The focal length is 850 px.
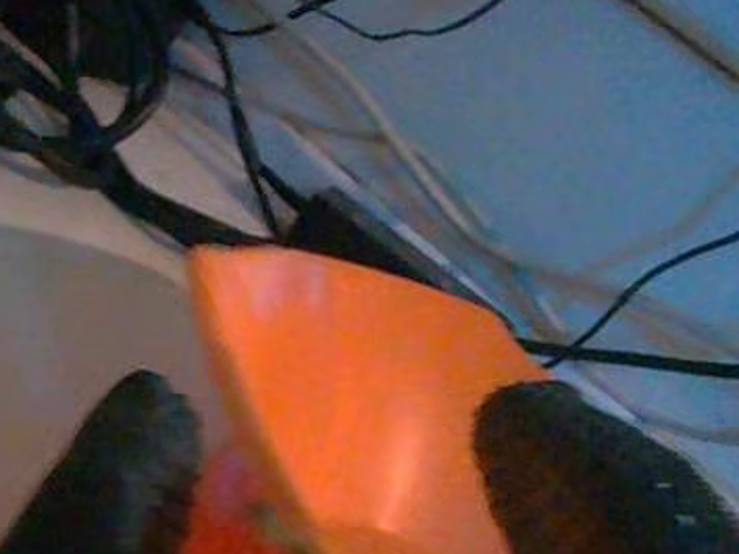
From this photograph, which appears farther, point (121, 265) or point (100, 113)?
point (100, 113)

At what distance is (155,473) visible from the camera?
0.256ft

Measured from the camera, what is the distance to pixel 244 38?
1.652 feet

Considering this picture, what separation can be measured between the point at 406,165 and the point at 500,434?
0.398 m

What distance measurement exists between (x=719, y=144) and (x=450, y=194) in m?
0.135

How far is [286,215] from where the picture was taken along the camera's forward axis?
18.14 inches

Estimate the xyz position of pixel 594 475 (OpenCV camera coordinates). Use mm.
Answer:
(21, 19, 79)

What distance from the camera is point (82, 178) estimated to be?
0.325 metres

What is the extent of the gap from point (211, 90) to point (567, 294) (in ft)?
0.765

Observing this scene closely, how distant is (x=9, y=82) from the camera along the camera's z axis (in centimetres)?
30.3

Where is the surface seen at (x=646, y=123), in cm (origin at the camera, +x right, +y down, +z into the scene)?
(13.7, -7.5, 44.9)

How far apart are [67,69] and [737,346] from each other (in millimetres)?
350

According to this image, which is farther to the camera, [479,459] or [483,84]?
[483,84]

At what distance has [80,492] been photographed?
0.071 metres

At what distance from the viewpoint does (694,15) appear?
1.435 feet

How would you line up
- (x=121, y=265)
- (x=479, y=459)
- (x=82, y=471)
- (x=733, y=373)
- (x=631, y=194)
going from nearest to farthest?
(x=82, y=471), (x=479, y=459), (x=121, y=265), (x=733, y=373), (x=631, y=194)

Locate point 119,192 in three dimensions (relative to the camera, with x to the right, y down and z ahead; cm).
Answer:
(-10.2, -3.4, 34.1)

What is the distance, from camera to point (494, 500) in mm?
101

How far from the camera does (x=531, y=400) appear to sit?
0.322 feet

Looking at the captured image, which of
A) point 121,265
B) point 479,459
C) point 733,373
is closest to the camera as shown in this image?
point 479,459

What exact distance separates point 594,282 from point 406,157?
12.2cm

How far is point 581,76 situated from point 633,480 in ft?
1.332
